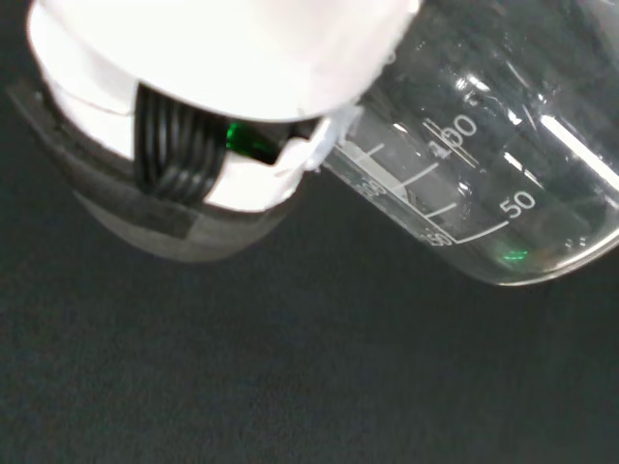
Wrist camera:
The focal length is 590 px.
In this image, the depth of the surface at <591, 389> is roughly 367mm.
The real-world distance between the surface at <573, 303> and the surface at <221, 436> is approximately 224mm.
The 3D distance between the surface at <166, 297> and the surface at <591, 389> comes to 269mm.
Relative to the camera, the surface at <380, 421> sits at a depth of 301mm.
From where the picture was taken, the surface at <441, 335> is about 317mm away.
Of the surface at <573, 303> and the surface at <316, 280>, the one in front from the camera's view is the surface at <316, 280>.
The z-distance from the camera to the surface at <221, 436> is 264mm.
Measured from the camera, the surface at <166, 297> is 252mm away.
